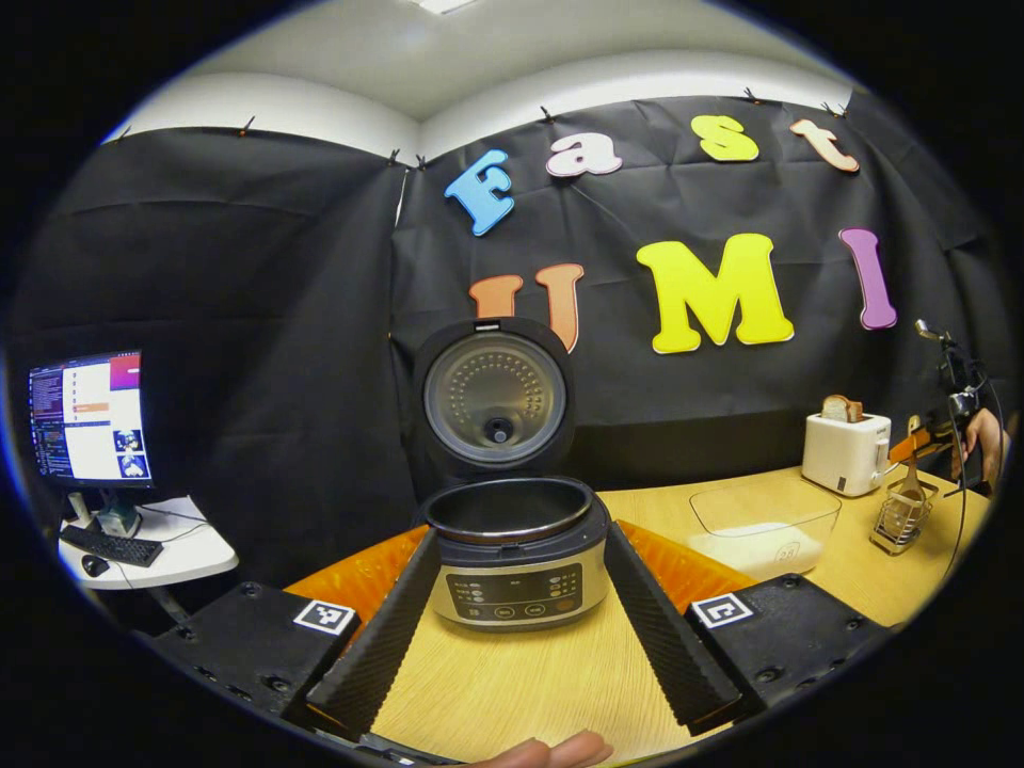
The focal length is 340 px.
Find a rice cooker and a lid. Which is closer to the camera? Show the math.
Rice cooker: pixel (533, 534), depth ≈ 26.6 cm
Lid: pixel (491, 371), depth ≈ 42.3 cm
Comparison: 26.6 < 42.3
Closer to the camera: rice cooker
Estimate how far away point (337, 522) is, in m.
0.74
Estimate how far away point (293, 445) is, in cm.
69.1
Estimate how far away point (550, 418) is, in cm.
43.4
